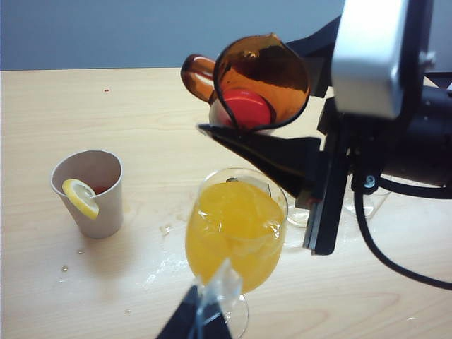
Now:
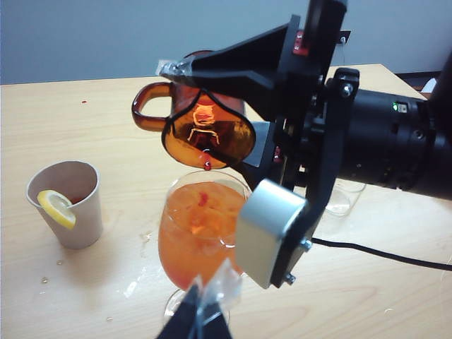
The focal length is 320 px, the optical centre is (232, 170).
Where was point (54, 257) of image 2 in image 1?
[74, 245]
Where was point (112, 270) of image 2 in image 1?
[131, 261]
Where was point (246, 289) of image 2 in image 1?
[264, 289]
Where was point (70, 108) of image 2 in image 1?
[93, 96]
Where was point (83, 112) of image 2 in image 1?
[106, 101]
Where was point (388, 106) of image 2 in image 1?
moved
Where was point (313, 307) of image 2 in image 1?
[334, 311]
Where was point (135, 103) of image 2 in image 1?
moved
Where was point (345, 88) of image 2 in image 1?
moved
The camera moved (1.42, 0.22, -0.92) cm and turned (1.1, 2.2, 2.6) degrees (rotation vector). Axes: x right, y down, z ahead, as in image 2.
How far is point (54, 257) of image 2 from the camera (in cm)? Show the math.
In image 1: (74, 245)
Lens distortion: small
With the camera's turn undone = (74, 245) rotated by (-1.1, -2.2, -2.6) degrees = (61, 261)
Parallax in x = 61 - 54 = 7 px, too small to triangulate
Depth ~ 39.5 cm
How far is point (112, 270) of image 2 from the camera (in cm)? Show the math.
In image 1: (131, 261)
Lens distortion: small
With the camera's turn undone = (131, 261) rotated by (-1.1, -2.2, -2.6) degrees = (121, 274)
Parallax in x = 121 - 112 = 9 px, too small to triangulate
Depth ~ 39.3 cm
